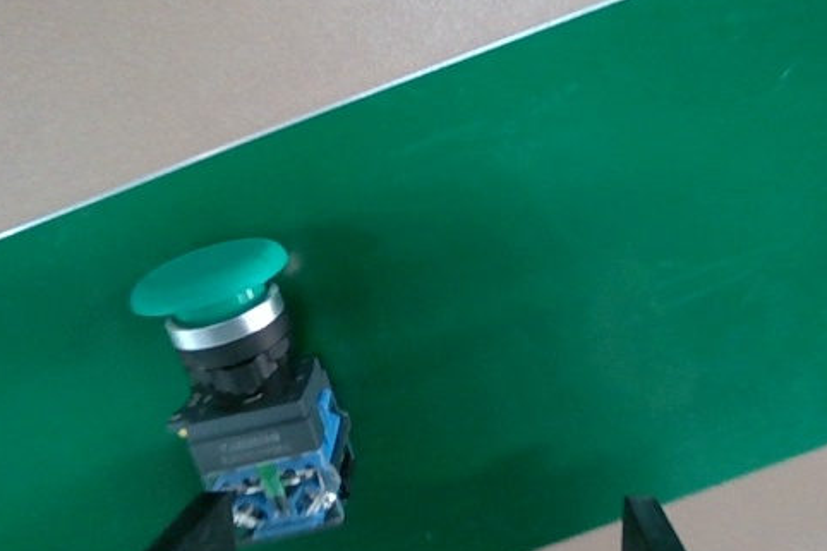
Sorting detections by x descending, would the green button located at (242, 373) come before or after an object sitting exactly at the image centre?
after
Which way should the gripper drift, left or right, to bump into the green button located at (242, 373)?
left
